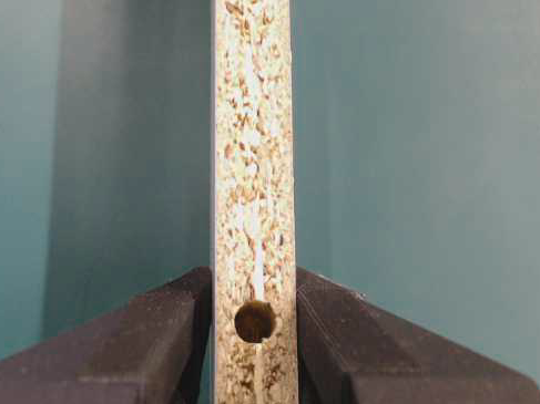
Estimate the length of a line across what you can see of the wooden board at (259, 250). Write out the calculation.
Actual span ≈ 1.7 cm
Endpoints: (213, 250), (295, 250)
Span in pixels = 295 - 213 = 82 px
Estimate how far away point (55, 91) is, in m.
0.190
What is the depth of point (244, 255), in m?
0.146
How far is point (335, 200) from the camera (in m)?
0.189
